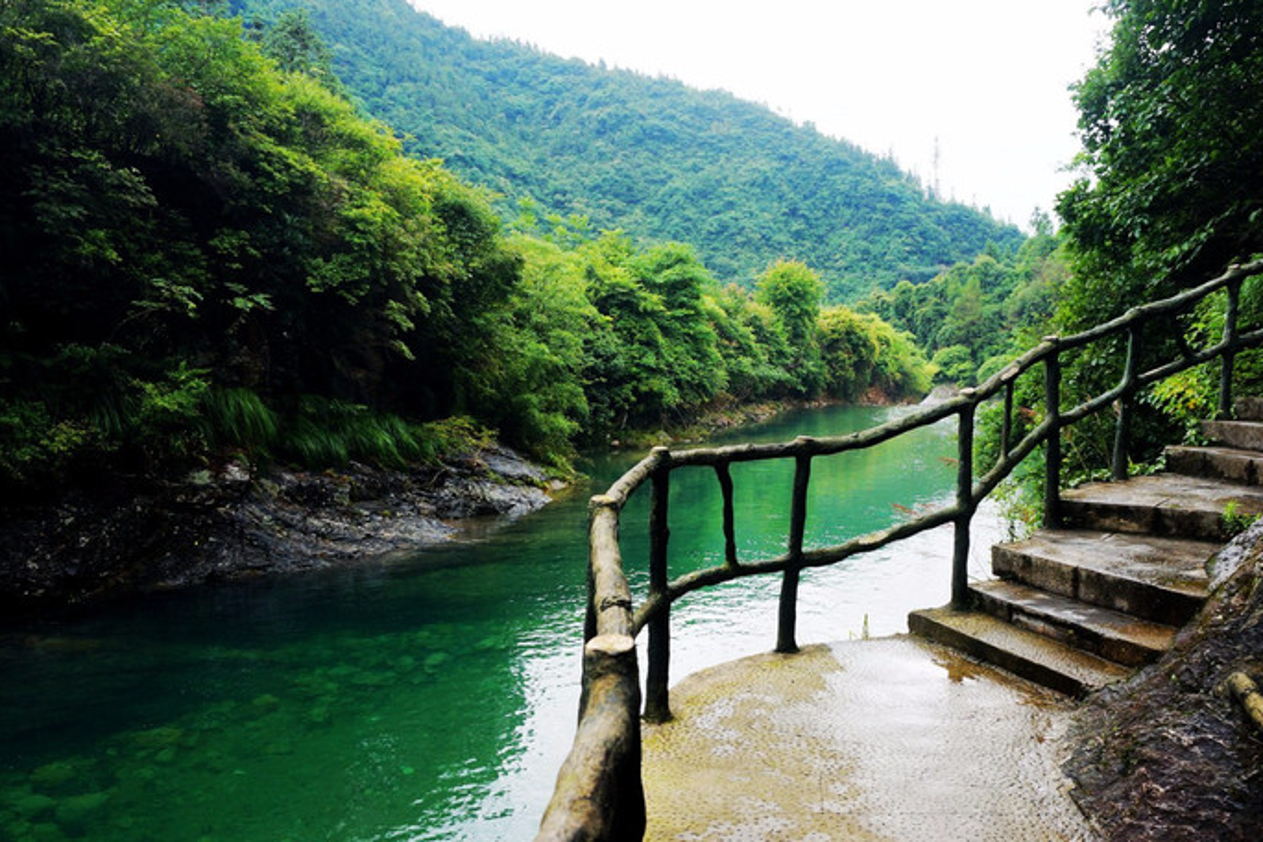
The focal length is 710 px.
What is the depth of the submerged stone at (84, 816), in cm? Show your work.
Edges: (54, 811), (105, 811)
Actual size ≈ 30.5 cm
Size in pixels = 105 − 54 = 51 px
Distance from the camera = focal length × actual size / size in pixels = 710 × 30.5 / 51 = 424.6 cm
